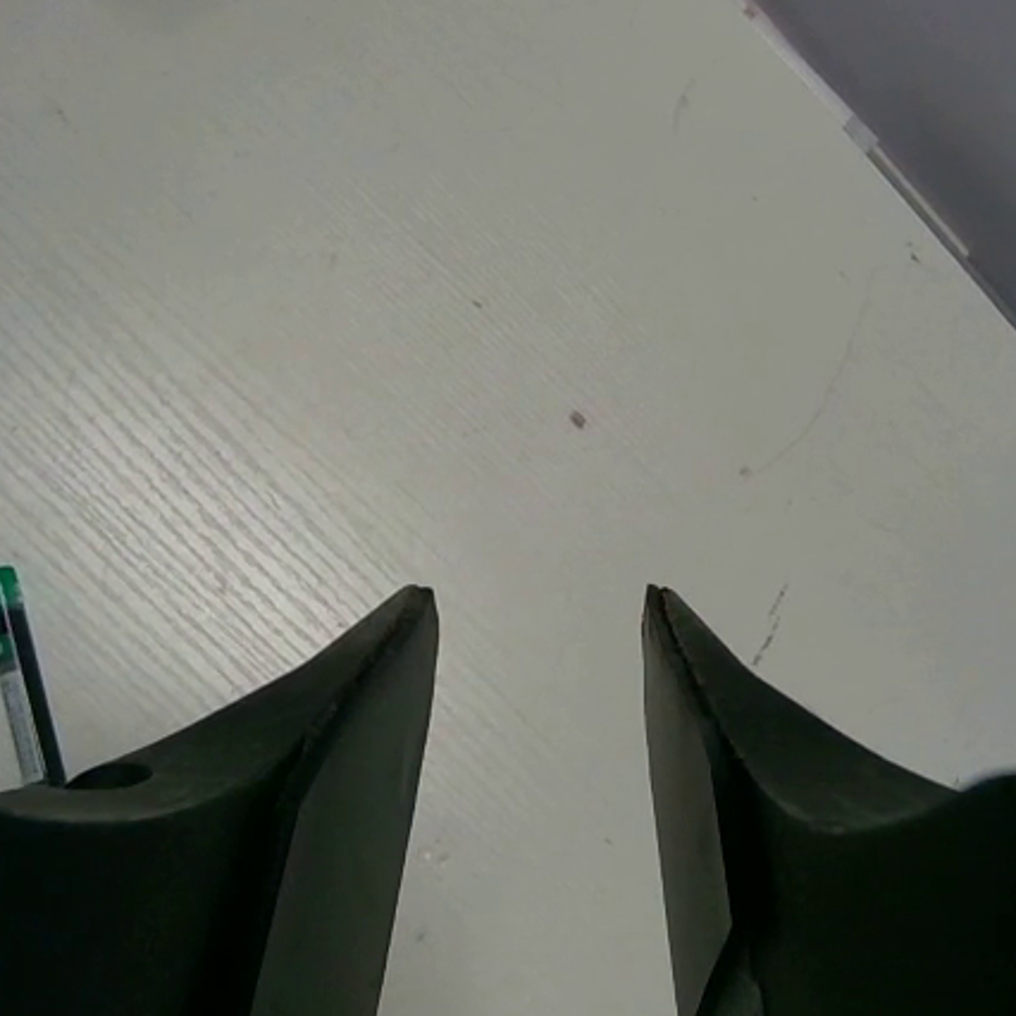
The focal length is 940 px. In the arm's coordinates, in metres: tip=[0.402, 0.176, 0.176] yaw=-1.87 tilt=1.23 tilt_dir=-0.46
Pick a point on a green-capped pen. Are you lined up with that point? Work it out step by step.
Green-capped pen: at (29, 714)
Going straight down, the gripper lands at: (343, 700)
Gap right in the image ≈ -0.084 m
Gap up in the image ≈ -0.008 m
Image right, in the arm's axes = (cos(yaw), sin(yaw)) = (cos(-1.87), sin(-1.87)) = (-0.295, -0.956)
Image up, in the arm's axes = (-sin(yaw), cos(yaw)) = (0.956, -0.295)
Move = gap right * image right + gap up * image up = -0.084 * (-0.295, -0.956) + (-0.008) * (0.956, -0.295) = (0.017, 0.083) m
Goal = tip + move = (0.402, 0.176) + (0.017, 0.083) = (0.419, 0.259) m
Distance to move = sqrt(0.017^2 + 0.083^2) = 0.085 m
Lined up (within 0.02 m)? 0.085 >= 0.02, so no
